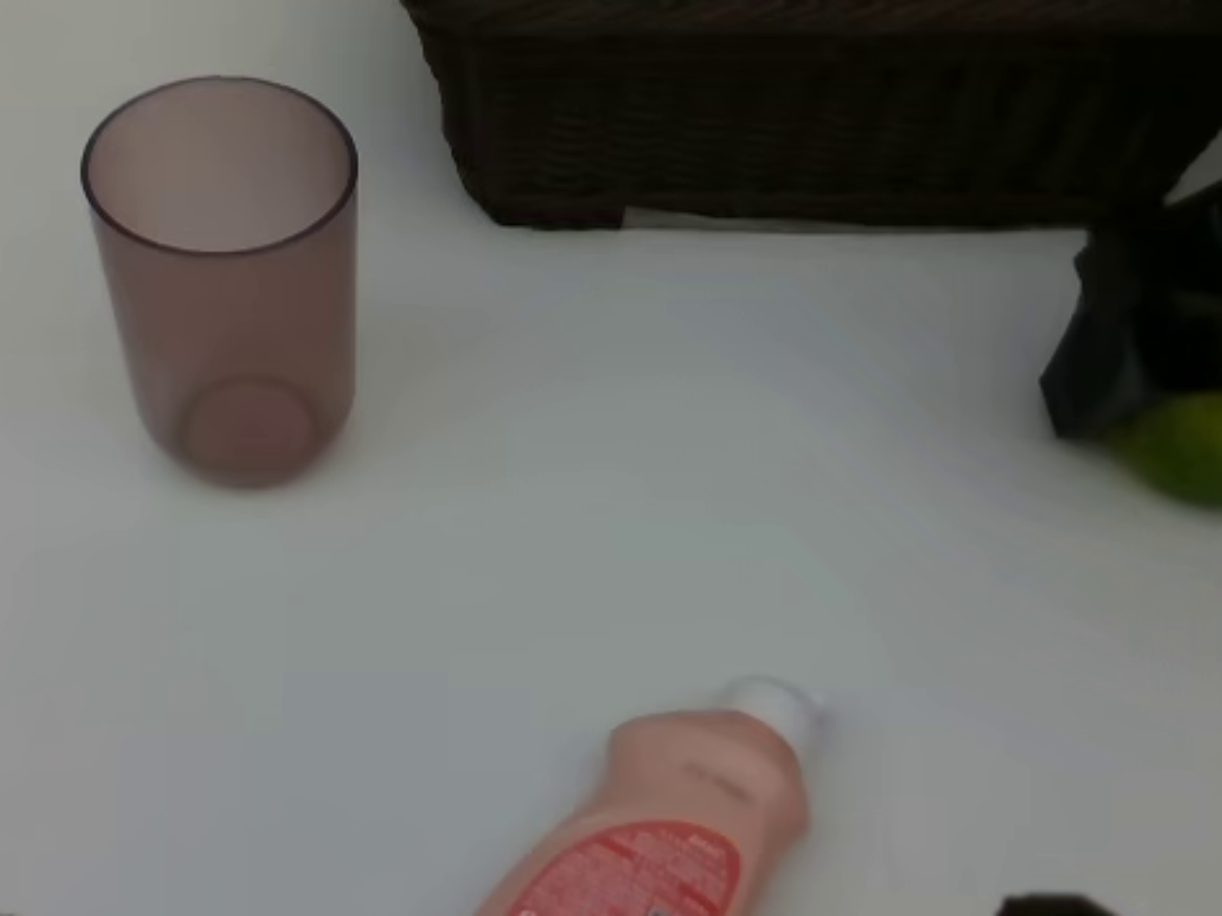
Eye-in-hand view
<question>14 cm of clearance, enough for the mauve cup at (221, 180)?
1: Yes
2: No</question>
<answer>1: Yes</answer>
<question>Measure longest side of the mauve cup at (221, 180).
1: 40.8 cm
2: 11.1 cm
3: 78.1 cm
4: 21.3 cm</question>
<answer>2: 11.1 cm</answer>
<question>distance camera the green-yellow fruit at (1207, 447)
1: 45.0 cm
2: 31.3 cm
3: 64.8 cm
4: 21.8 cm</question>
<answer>1: 45.0 cm</answer>
